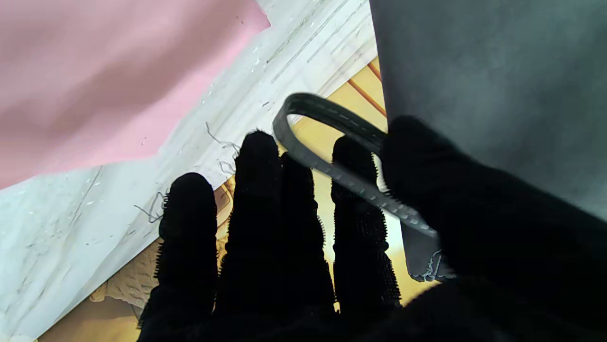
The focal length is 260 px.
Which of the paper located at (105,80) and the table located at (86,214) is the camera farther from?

the table

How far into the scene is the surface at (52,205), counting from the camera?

19.9cm

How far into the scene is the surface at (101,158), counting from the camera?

18.8cm

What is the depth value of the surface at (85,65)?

12.7cm

